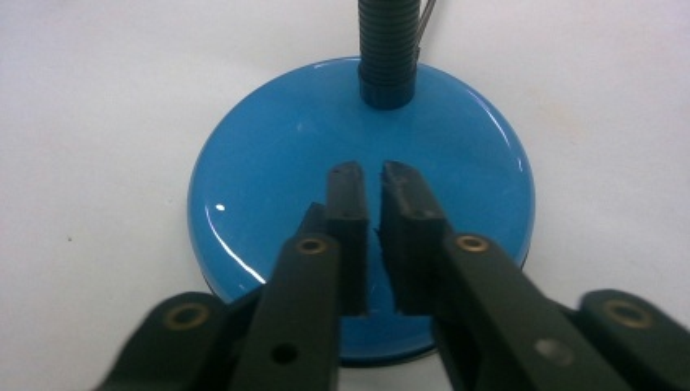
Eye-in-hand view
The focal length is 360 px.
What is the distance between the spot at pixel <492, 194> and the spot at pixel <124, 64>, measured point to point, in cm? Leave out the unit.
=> 22.7
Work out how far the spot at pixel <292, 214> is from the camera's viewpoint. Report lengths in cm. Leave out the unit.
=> 12.7
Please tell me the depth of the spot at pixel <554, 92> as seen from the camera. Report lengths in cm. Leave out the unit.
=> 18.4
